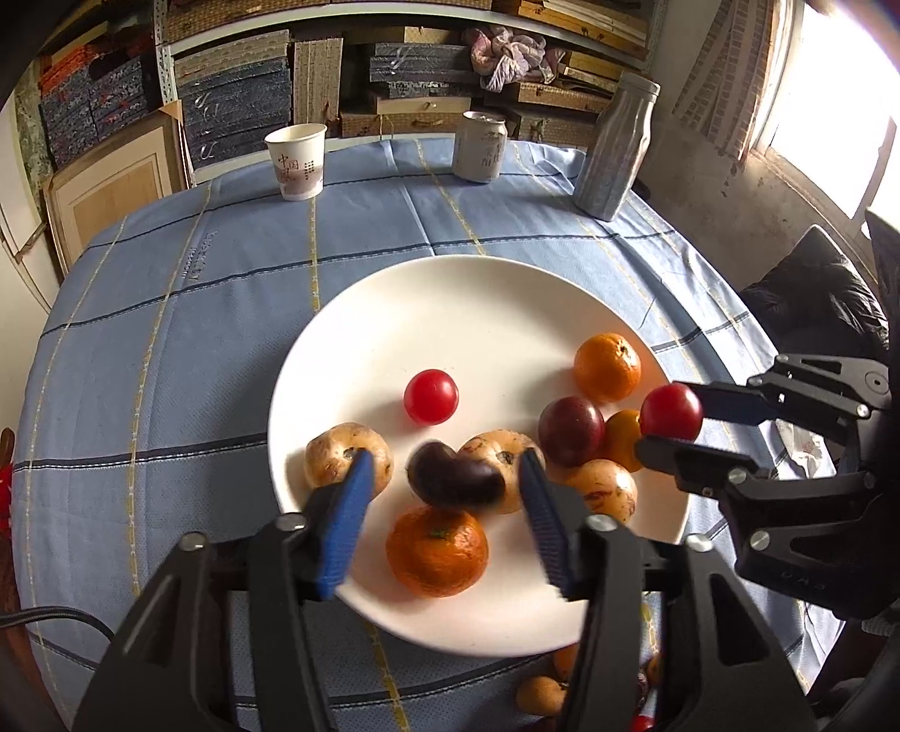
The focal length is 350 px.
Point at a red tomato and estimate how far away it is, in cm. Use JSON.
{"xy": [432, 394], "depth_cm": 18.4}
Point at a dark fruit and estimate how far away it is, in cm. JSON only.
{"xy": [570, 428], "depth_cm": 17.4}
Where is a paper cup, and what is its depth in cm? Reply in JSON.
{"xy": [298, 146], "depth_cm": 28.9}
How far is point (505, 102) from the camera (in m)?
1.015
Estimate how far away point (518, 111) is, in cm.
102.6
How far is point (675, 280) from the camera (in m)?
0.345
